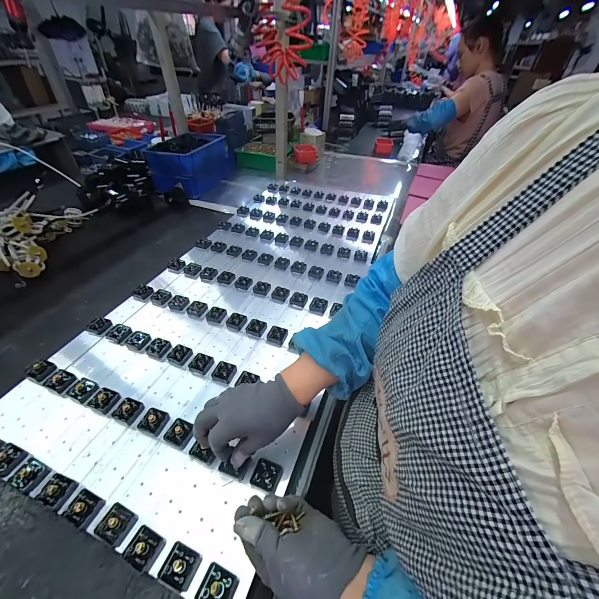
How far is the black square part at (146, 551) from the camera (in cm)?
34.2
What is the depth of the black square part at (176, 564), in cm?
33.1
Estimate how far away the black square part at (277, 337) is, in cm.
59.5
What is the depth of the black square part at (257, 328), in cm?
60.8
